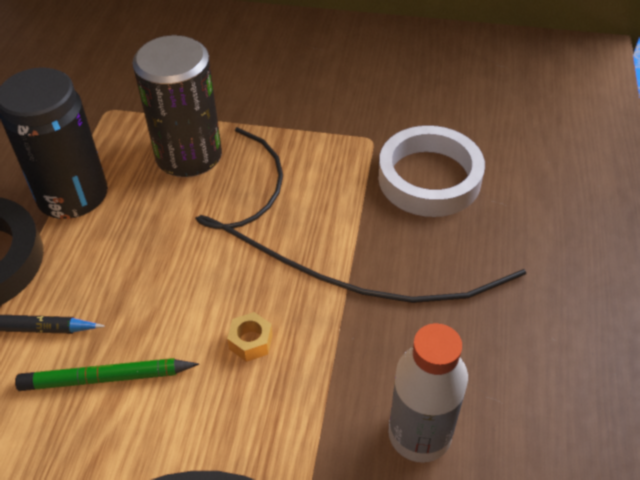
Operator: How long is the can located at x=179, y=105? No need to be exact.
Robot: At full length, the can located at x=179, y=105 measures close to 13 centimeters.
Operator: What gripper opening do I need for the bottle located at x=428, y=394? No need to be exact.
Robot: The true width of the bottle located at x=428, y=394 is 4 centimeters.
Operator: Pick the farther one: the bottle located at x=428, y=394 or the can located at x=179, y=105.
Robot: Between the bottle located at x=428, y=394 and the can located at x=179, y=105, the object deeper in the scene is the can.
Operator: For this image, determine the depth of the nut located at x=245, y=327. No need to be exact.
Robot: The nut located at x=245, y=327 is at a depth of 63 centimeters.
